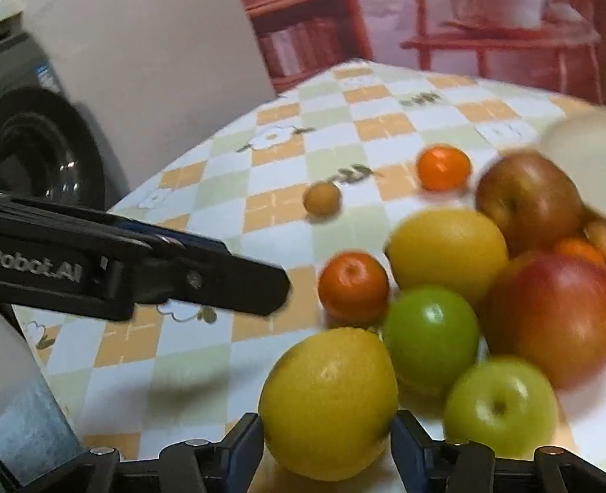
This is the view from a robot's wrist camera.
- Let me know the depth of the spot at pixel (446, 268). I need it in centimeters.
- It's about 21.2 cm away.
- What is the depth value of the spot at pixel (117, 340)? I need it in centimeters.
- Roughly 30.9 cm from the viewpoint.
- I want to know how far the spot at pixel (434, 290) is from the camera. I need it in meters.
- I'd estimate 0.200 m.
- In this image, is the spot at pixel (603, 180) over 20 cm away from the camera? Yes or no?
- yes
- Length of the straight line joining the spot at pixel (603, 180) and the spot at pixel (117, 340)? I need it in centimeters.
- Approximately 40.6 cm.
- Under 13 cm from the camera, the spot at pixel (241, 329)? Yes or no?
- no
